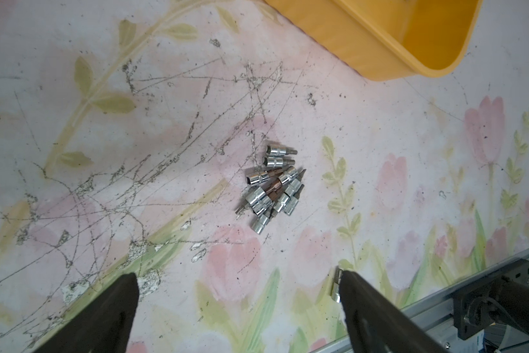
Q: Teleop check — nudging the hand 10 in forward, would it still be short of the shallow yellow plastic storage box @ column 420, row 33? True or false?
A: false
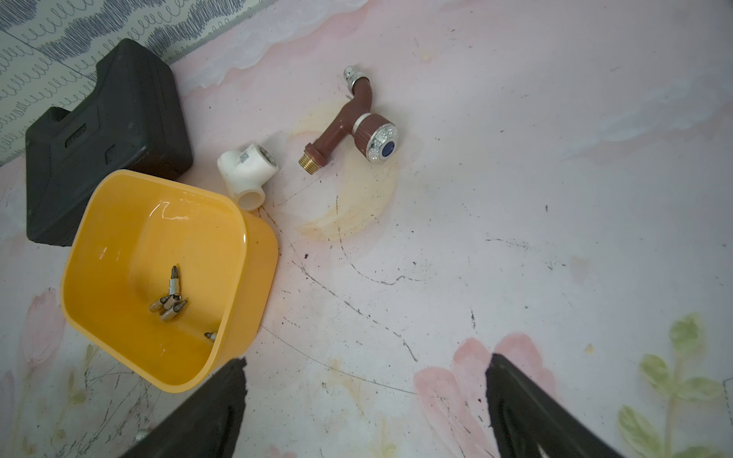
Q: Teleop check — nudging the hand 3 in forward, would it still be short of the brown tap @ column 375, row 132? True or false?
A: true
